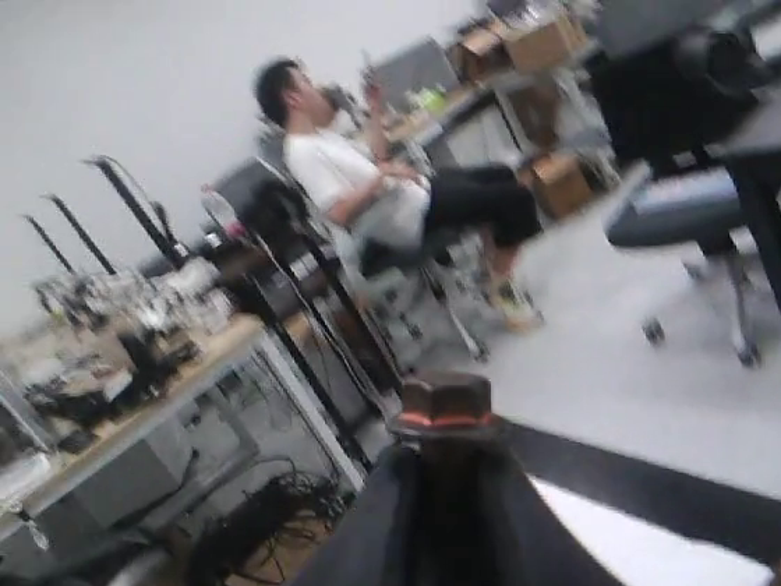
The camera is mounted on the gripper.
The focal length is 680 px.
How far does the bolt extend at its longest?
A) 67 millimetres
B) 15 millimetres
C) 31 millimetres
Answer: B
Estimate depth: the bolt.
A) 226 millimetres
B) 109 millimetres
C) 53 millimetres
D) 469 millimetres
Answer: B
